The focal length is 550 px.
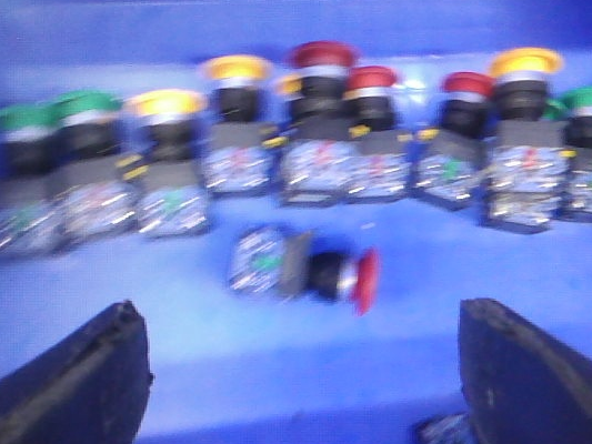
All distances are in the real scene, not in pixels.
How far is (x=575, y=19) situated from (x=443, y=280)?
0.194 metres

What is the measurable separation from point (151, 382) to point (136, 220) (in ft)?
0.275

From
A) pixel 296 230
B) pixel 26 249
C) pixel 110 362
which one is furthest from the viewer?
pixel 296 230

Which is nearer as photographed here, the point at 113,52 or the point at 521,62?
the point at 521,62

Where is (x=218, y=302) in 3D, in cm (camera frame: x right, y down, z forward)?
(-4.3, 4.4, 30.1)

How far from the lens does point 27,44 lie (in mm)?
313

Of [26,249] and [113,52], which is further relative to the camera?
[113,52]

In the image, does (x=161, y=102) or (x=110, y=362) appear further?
(x=161, y=102)

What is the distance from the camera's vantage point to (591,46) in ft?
1.147

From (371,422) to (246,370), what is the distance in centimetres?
7.3

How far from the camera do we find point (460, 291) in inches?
12.31

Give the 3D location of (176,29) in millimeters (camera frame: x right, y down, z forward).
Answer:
(-70, -113, 321)

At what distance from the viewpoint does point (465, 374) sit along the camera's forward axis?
11.5 centimetres

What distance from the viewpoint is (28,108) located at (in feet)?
0.916

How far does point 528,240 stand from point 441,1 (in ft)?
0.520

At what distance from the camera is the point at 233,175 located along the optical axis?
0.288 m

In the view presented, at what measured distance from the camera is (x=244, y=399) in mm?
293

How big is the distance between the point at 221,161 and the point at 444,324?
153mm

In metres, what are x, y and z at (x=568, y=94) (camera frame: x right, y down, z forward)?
(0.157, -0.073, 0.315)

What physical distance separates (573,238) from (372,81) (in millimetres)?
150

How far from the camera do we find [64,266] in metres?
0.292

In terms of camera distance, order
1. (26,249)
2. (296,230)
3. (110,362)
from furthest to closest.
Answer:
(296,230)
(26,249)
(110,362)

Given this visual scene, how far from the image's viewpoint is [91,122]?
283mm
